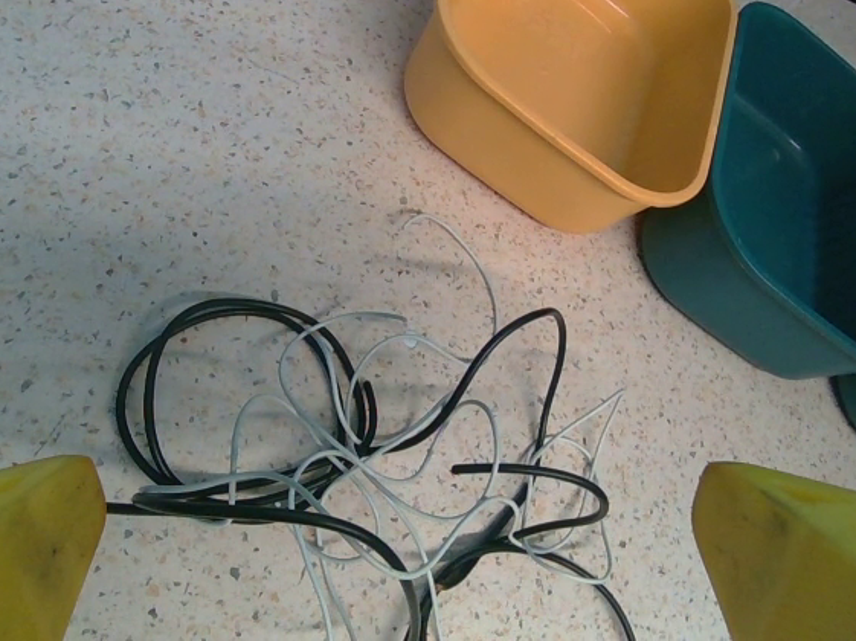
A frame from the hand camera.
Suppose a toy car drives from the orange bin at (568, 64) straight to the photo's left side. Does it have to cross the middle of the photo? yes
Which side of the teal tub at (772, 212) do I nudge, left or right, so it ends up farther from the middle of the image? left
